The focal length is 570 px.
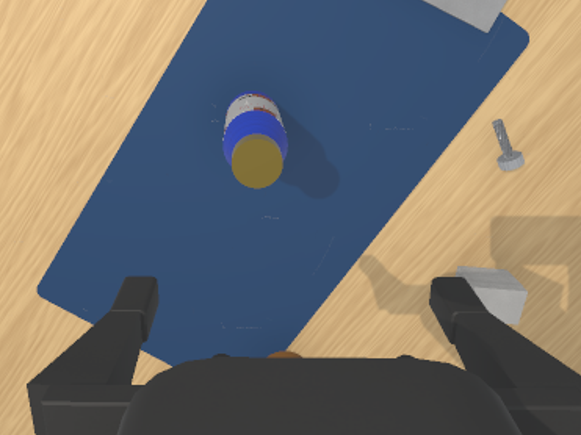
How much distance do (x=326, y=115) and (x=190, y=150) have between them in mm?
114

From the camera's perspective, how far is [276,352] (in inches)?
21.03

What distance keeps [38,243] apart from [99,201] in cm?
7.0

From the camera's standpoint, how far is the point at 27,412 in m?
0.543

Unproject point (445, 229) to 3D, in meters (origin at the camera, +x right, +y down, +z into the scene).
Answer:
(0.133, 0.010, 0.504)

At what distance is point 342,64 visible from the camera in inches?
17.30

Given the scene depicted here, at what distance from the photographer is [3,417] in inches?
21.38

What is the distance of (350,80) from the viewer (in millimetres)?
445

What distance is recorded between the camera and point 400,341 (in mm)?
544

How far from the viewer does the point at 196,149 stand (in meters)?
0.455

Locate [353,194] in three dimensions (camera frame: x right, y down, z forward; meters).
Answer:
(0.052, -0.019, 0.481)

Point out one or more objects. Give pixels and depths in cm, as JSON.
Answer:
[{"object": "bottle", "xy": [254, 140], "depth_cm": 32.3}, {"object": "bolt", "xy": [508, 155], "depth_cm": 46.9}, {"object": "block", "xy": [497, 291], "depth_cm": 48.6}]

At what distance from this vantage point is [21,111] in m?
0.433
